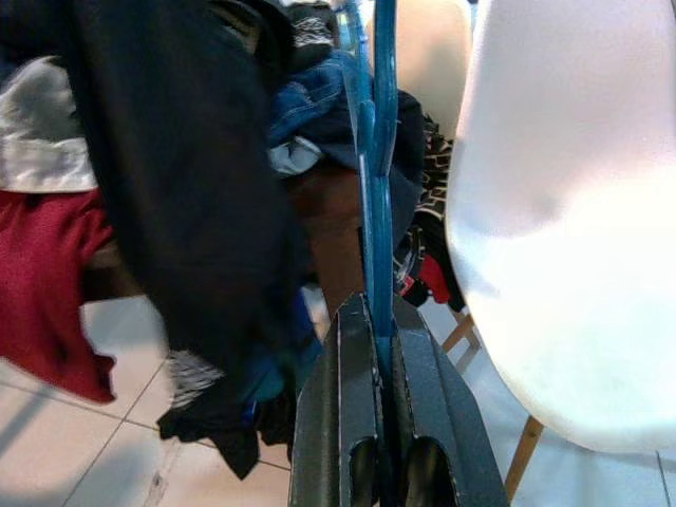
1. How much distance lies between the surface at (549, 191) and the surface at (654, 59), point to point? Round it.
20 cm.
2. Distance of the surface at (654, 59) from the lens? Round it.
53 cm.
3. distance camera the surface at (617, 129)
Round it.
57 cm.
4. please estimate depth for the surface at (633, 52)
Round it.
53 cm.
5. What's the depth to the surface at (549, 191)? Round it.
63 cm.
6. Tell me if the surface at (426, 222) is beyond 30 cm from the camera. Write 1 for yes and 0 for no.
1
